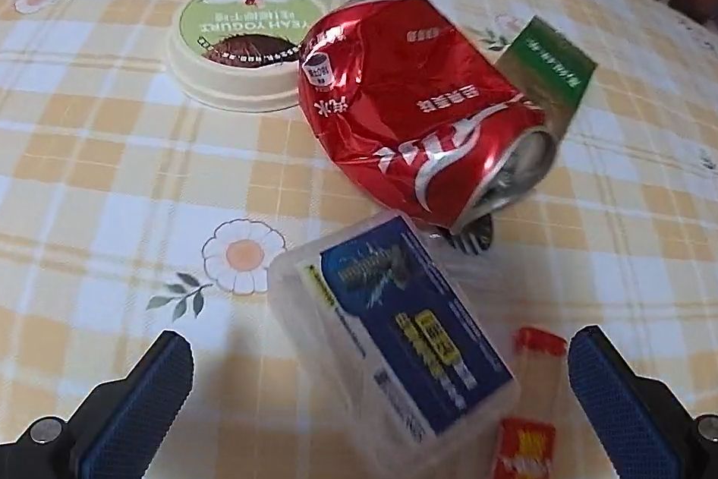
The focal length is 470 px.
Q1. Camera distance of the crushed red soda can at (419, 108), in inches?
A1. ~6.7in

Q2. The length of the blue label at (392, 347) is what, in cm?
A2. ~6.4cm

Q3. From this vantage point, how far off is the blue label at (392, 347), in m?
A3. ~0.132m

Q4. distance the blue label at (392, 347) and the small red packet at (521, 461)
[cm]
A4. ~6.4cm

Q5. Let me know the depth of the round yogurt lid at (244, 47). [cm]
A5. ~19.7cm

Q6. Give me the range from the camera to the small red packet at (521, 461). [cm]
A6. ~13.6cm

